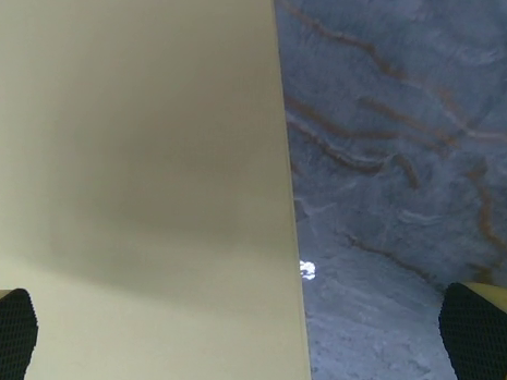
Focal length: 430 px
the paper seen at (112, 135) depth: 10.6 centimetres
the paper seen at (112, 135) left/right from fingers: 3.1 centimetres to the left
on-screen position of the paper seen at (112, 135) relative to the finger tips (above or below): above
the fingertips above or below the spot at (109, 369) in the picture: above
